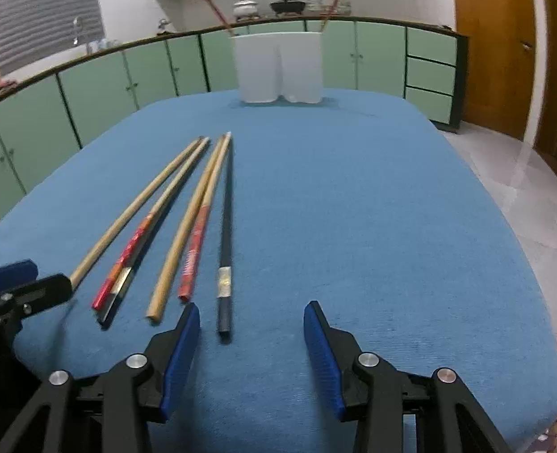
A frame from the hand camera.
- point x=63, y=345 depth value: 0.11 m
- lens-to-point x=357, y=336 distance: 0.12 m
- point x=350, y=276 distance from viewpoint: 0.15 m
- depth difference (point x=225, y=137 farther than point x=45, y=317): 0.18 m
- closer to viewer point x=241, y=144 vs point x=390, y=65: point x=241, y=144
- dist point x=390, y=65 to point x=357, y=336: 2.07 m
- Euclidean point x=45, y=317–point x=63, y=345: 0.03 m
